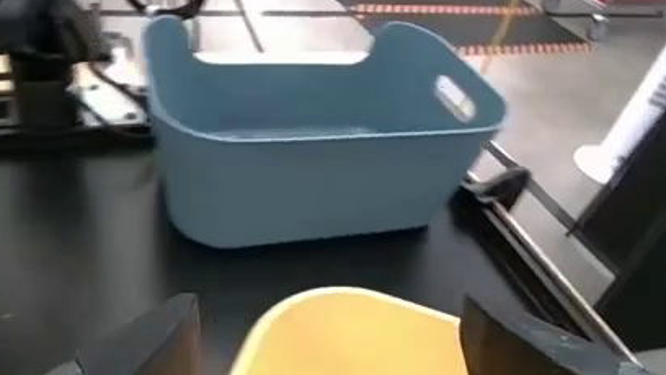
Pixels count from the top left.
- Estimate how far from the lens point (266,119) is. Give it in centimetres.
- 54.0 centimetres
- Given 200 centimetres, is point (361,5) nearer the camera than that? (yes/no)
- No
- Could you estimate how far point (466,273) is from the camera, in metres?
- 0.457 metres
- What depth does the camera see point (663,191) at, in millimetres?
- 1646 millimetres
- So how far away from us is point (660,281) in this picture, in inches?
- 51.0 inches
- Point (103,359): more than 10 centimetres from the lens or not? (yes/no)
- No
